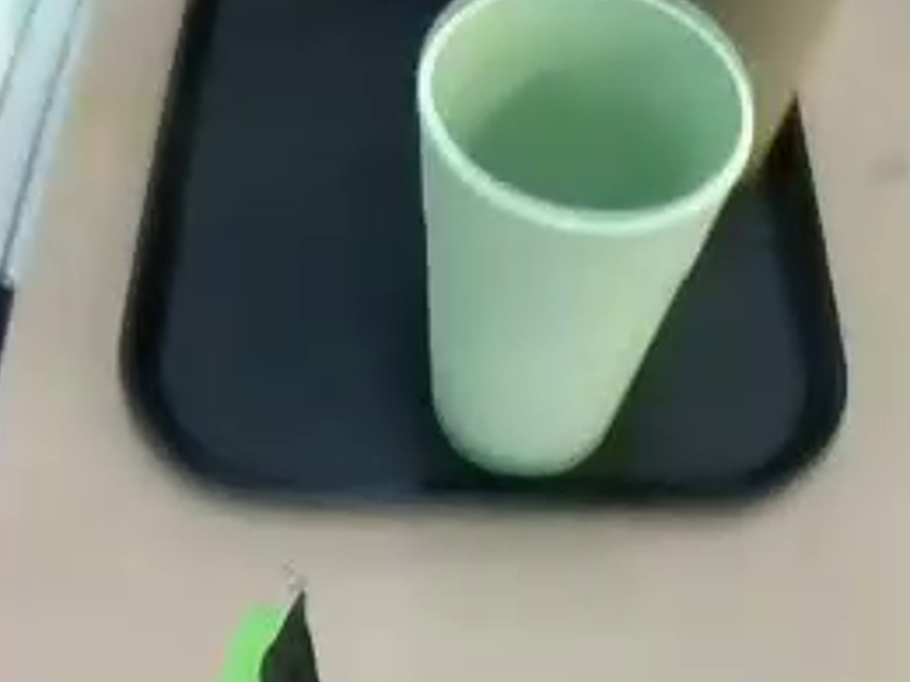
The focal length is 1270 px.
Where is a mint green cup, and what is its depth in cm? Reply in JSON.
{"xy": [586, 106], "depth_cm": 37.7}
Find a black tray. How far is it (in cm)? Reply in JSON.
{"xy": [274, 316], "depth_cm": 45.2}
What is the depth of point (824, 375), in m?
0.47
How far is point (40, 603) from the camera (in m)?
0.38
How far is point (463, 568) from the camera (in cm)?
41.6
